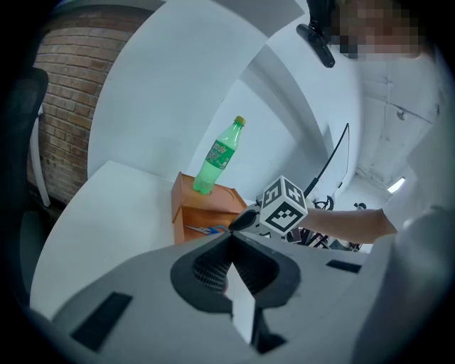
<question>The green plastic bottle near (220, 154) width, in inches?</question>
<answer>2.1 inches</answer>
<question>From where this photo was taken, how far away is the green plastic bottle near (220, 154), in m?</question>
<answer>0.265 meters</answer>
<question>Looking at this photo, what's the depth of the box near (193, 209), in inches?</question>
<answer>10.1 inches</answer>
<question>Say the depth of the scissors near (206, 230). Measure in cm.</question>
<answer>27.6 centimeters</answer>
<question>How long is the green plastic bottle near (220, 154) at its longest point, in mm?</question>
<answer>232 millimeters</answer>
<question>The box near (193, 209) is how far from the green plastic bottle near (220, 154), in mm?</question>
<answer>154 millimeters</answer>
